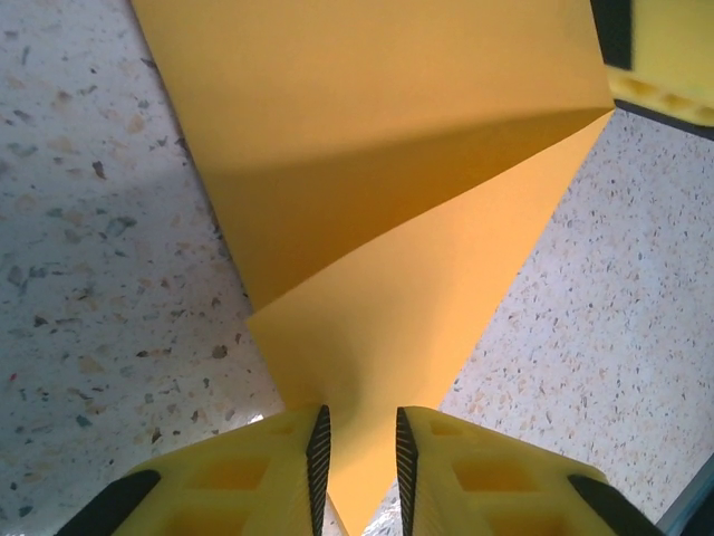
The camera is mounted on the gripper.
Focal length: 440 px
Question: how much further forward from the jaw tips to the layered orange paper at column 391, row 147
(a) 5.1 cm
(b) 3.0 cm
(c) 1.7 cm
(d) 1.0 cm
Answer: a

Question: gripper cam: up or down to line up with the layered orange paper?
(a) down
(b) up
Answer: b

Question: I need to line up with the layered orange paper. How far sideways?
Answer: 0.7 cm to the right

